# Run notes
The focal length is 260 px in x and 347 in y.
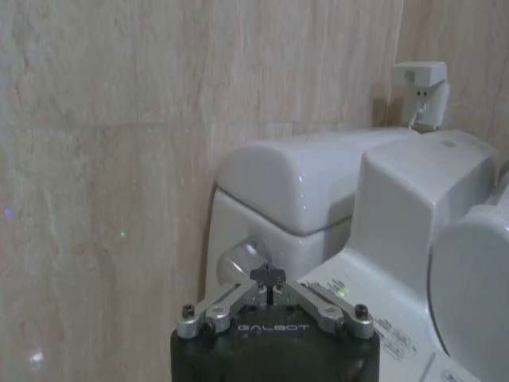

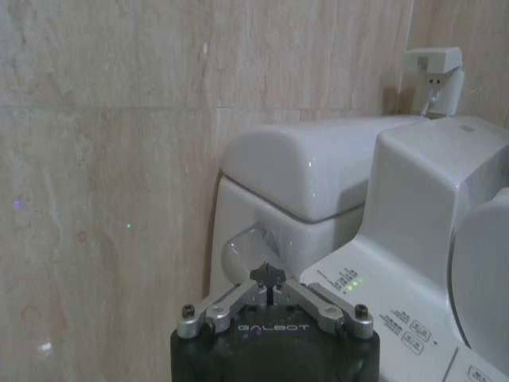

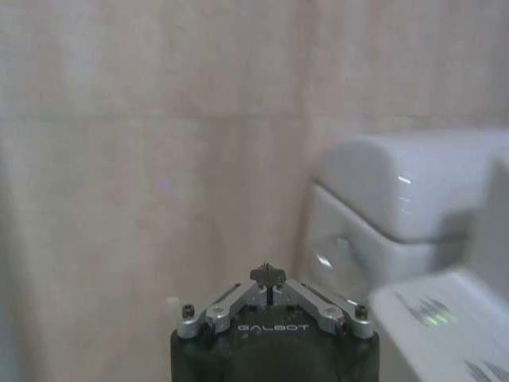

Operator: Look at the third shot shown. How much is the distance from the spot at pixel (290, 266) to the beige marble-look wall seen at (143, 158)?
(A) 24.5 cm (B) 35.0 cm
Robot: (A)
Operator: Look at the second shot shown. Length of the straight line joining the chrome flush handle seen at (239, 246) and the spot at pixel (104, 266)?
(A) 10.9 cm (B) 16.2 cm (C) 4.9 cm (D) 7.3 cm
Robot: (B)
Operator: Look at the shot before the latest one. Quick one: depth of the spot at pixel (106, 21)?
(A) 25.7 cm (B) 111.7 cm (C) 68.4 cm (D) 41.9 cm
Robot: (A)
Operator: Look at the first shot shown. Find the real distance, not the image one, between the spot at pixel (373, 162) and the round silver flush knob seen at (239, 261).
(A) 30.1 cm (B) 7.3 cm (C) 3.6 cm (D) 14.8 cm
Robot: (D)
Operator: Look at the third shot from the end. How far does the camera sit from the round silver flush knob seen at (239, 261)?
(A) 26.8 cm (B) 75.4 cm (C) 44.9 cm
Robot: (A)
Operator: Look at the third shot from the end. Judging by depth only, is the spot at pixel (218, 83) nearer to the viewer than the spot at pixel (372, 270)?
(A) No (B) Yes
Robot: (A)
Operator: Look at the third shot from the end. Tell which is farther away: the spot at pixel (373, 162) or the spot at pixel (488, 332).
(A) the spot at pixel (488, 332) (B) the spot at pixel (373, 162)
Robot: (B)
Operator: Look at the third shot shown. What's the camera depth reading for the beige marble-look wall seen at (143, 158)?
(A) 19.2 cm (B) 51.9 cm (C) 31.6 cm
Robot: (C)
